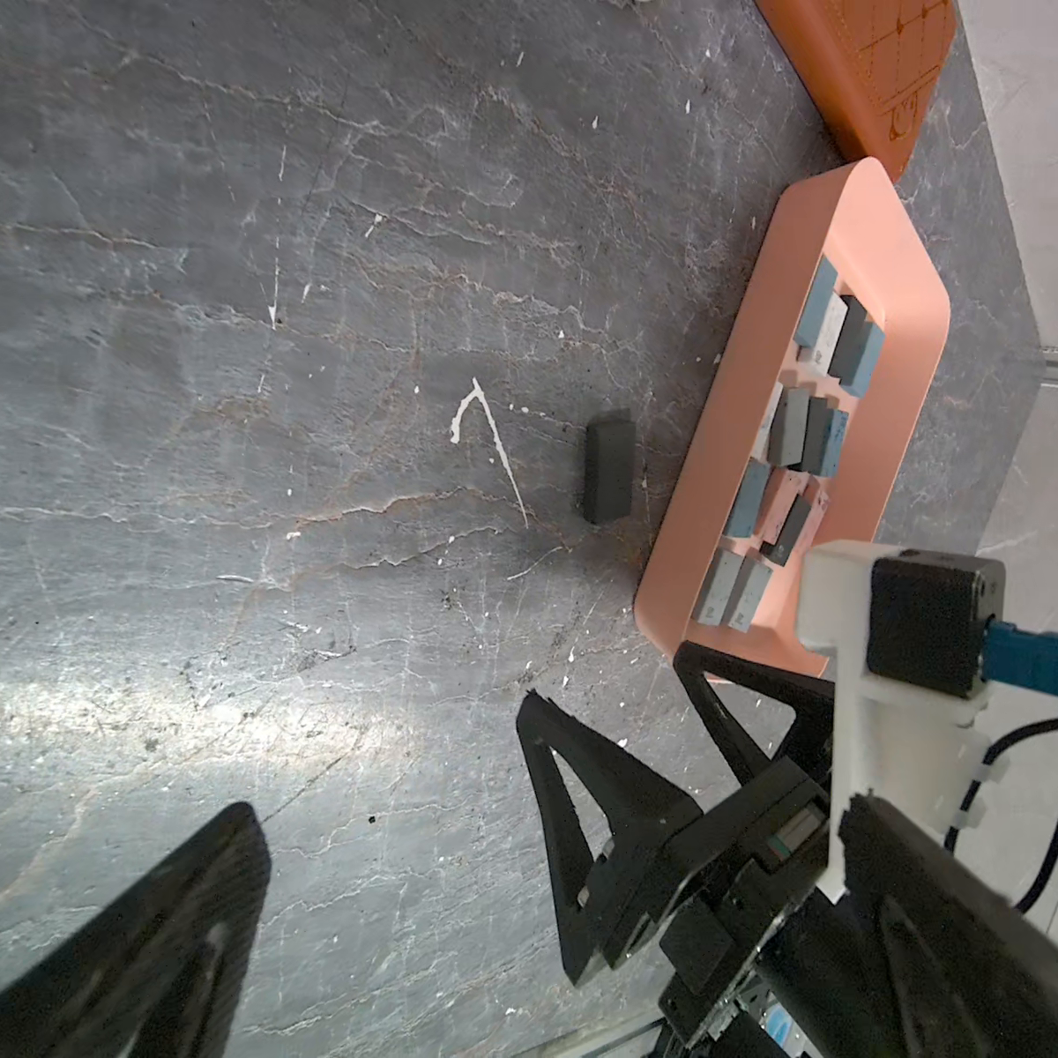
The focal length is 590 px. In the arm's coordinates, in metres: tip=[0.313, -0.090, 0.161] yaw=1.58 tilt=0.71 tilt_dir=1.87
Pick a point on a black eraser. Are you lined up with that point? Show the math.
Black eraser: pixel (608, 453)
Going straight down, the gripper lands at: (284, 566)
Gap right in the image ~ 0.145 m
Gap up in the image ~ 0.020 m
Image right, in the arm's axes = (cos(yaw), sin(yaw)) = (cos(1.58), sin(1.58)) = (-0.009, 1.000)
Image up, in the arm's axes = (-sin(yaw), cos(yaw)) = (-1.000, -0.009)
Move = gap right * image right + gap up * image up = 0.145 * (-0.009, 1.000) + 0.020 * (-1.000, -0.009) = (-0.021, 0.145) m
Goal = tip + move = (0.313, -0.090) + (-0.021, 0.145) = (0.292, 0.055) m
Distance to move = sqrt((-0.021)**2 + 0.145**2) = 0.147 m
Lined up (within 0.02 m)? 0.147 >= 0.02, so no
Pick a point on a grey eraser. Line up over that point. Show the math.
Grey eraser: pixel (720, 604)
Going straight down, the gripper lands at: (284, 566)
Gap right in the image ~ 0.243 m
Gap up in the image ~ -0.082 m
Image right, in the arm's axes = (cos(yaw), sin(yaw)) = (cos(1.58), sin(1.58)) = (-0.009, 1.000)
Image up, in the arm's axes = (-sin(yaw), cos(yaw)) = (-1.000, -0.009)
Move = gap right * image right + gap up * image up = 0.243 * (-0.009, 1.000) + (-0.082) * (-1.000, -0.009) = (0.080, 0.244) m
Goal = tip + move = (0.313, -0.090) + (0.080, 0.244) = (0.393, 0.154) m
Distance to move = sqrt(0.080**2 + 0.244**2) = 0.257 m
Lined up already (within 0.02 m)? 0.257 >= 0.02, so no
